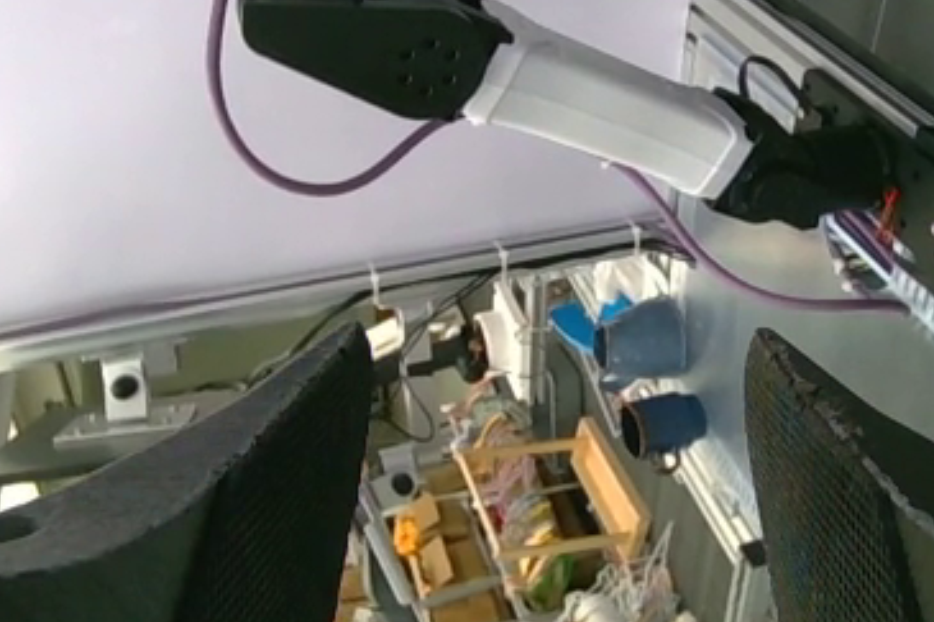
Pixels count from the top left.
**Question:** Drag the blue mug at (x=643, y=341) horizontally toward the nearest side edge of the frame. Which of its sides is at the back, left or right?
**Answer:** left

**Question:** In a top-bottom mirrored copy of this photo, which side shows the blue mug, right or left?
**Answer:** right

